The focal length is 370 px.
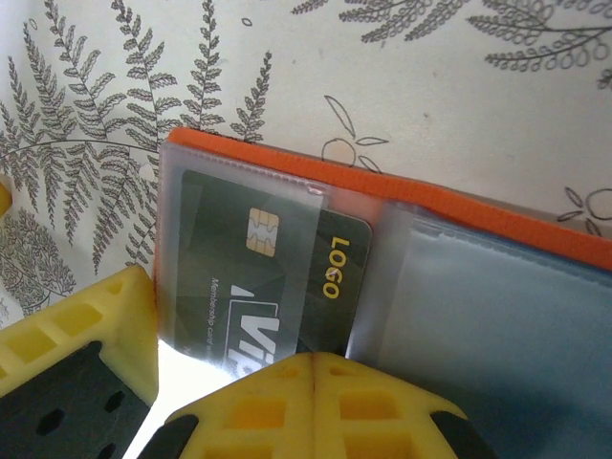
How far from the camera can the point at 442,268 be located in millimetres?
75

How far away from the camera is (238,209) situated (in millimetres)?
99

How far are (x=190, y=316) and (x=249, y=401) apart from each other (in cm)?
5.5

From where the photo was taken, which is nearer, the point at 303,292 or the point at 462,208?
the point at 462,208

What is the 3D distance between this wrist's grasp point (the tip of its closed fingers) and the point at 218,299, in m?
0.04

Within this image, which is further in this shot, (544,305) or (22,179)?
(22,179)

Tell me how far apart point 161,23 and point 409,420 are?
0.382 ft

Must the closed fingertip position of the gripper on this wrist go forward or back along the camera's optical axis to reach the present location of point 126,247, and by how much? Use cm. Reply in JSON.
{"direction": "forward", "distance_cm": 4.1}

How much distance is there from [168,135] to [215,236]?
3.5 centimetres

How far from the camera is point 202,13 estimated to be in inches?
3.86

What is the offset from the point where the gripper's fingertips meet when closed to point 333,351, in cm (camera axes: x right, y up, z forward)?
(0.5, 0.5, 0.1)

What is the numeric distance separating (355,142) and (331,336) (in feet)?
0.15

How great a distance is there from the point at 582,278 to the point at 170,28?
0.12 metres

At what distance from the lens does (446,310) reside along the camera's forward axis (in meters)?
0.08

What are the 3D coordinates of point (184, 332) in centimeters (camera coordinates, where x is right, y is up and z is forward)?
(-4.1, -3.4, 12.3)

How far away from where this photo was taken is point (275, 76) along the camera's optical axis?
9.1cm

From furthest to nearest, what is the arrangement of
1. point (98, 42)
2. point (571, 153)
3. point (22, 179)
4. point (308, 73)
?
point (22, 179) > point (98, 42) > point (308, 73) > point (571, 153)

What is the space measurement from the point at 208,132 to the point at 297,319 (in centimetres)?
5.7

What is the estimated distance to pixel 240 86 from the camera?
0.10 metres

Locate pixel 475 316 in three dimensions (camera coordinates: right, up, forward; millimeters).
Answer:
(33, -17, 74)

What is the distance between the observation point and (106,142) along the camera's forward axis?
128mm

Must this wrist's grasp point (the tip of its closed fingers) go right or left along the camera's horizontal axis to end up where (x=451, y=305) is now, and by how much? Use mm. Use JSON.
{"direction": "right", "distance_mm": 28}

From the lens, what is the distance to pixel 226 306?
110mm

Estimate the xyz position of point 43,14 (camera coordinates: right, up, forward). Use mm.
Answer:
(-94, 76, 131)

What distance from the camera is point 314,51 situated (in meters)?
0.09

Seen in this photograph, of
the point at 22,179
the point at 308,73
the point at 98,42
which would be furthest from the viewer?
the point at 22,179

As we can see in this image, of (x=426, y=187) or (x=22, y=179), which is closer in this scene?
(x=426, y=187)
